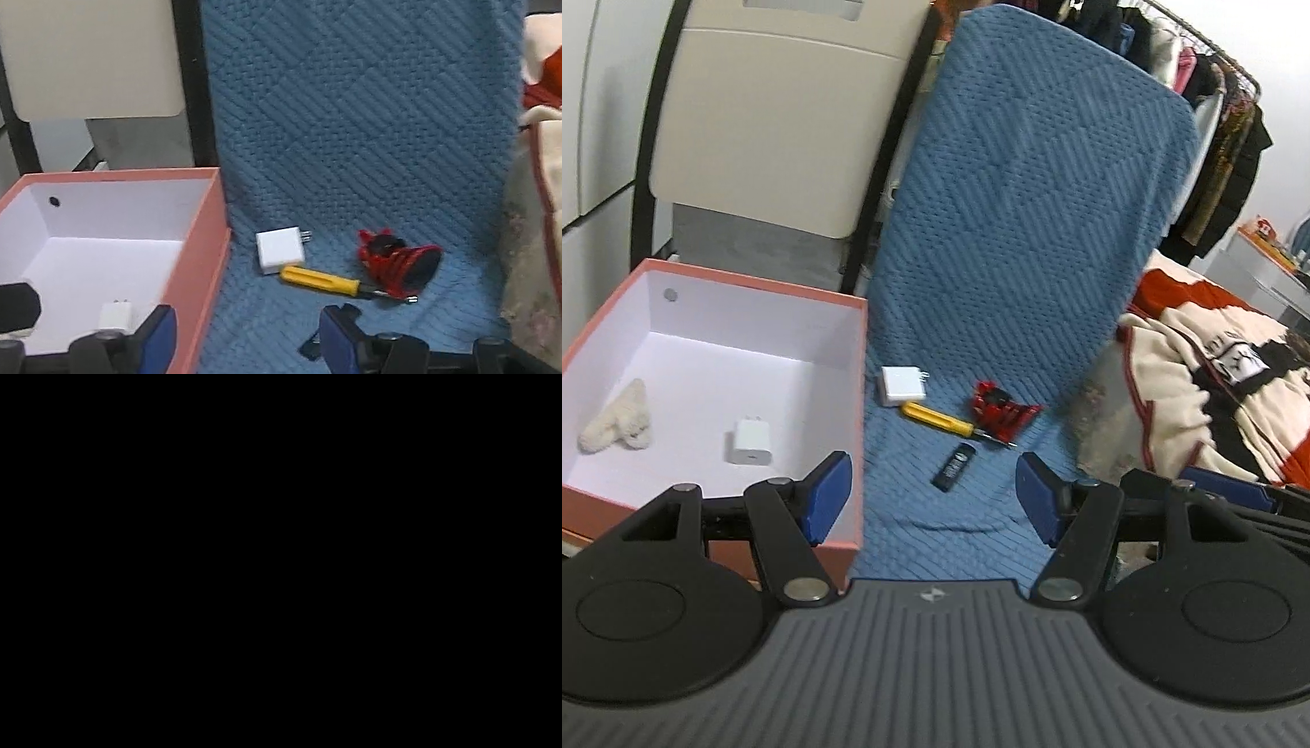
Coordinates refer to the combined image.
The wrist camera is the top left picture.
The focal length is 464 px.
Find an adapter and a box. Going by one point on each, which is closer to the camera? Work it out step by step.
Adapter: pixel (278, 250), depth ≈ 57.8 cm
Box: pixel (203, 250), depth ≈ 51.0 cm
Comparison: 51.0 < 57.8
Closer: box
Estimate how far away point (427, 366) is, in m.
0.08
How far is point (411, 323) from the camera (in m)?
0.49
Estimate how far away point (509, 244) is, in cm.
51.4
